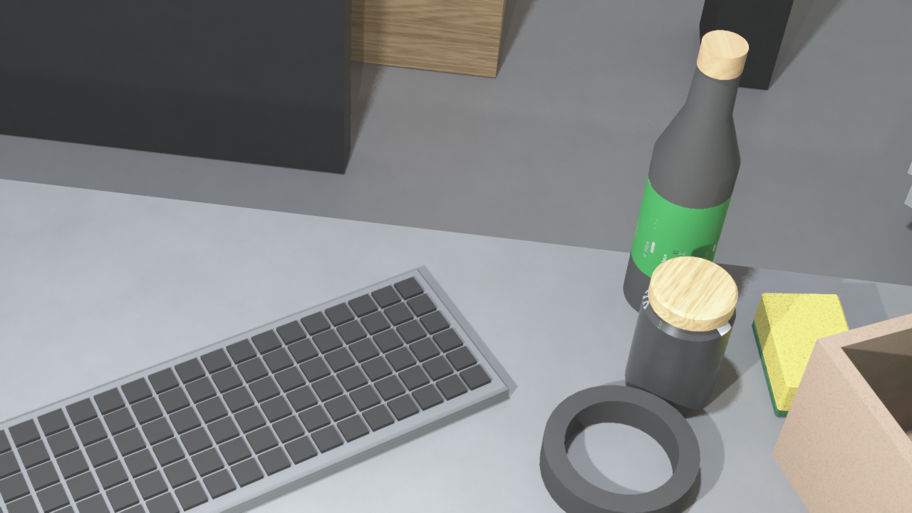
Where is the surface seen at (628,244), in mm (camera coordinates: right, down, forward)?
(253, -17, 1921)

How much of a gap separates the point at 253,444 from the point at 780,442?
351 mm

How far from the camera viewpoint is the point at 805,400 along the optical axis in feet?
2.749

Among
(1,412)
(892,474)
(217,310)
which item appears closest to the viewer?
(892,474)

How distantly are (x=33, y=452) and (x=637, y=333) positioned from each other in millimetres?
403

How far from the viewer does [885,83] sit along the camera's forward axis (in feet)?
7.352

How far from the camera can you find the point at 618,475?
0.874 meters

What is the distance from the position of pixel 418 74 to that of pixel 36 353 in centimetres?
133.5

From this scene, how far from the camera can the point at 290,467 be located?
845 mm

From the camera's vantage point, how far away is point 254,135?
195.2 cm

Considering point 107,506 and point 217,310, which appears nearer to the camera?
point 107,506

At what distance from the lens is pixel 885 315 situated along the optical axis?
39.15 inches

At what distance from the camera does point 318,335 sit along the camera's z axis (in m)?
0.923

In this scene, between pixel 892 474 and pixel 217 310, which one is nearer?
pixel 892 474

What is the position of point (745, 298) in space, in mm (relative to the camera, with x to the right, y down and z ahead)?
(221, 32, 998)

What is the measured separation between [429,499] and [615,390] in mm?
149

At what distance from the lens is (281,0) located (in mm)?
1776
